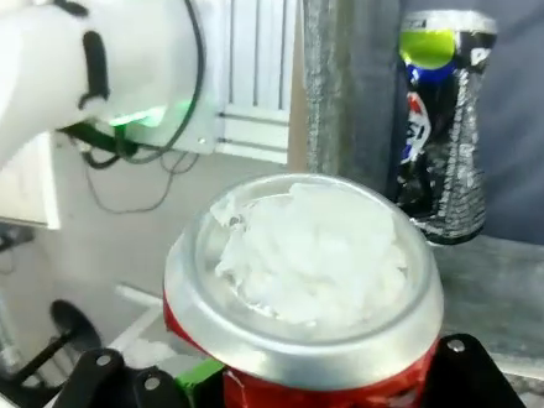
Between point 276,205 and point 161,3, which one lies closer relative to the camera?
point 276,205

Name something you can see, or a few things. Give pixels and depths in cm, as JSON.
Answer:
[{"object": "crushed red can", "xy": [303, 323], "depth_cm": 8.6}]

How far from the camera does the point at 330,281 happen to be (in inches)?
3.58

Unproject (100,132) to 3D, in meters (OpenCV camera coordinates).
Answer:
(-0.198, -0.082, 0.490)

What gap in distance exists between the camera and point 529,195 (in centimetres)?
26.3

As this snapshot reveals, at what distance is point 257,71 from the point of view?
0.462 metres

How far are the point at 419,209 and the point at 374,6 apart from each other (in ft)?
0.420

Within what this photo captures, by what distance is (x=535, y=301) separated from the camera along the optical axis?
0.876ft

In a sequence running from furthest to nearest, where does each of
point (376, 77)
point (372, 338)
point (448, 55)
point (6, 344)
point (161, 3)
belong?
point (6, 344), point (161, 3), point (376, 77), point (448, 55), point (372, 338)

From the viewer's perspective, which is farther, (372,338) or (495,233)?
(495,233)

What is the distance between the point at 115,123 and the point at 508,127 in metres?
0.369

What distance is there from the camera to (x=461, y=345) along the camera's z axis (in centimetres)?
10.4

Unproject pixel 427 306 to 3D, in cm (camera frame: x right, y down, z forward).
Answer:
(3.3, 2.2, 9.0)

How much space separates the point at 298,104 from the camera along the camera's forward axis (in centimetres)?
31.4

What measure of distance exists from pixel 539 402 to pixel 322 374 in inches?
62.99

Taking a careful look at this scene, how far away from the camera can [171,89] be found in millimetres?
469

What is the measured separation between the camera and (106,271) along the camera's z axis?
1751 mm

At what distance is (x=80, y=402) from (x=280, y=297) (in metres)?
0.054
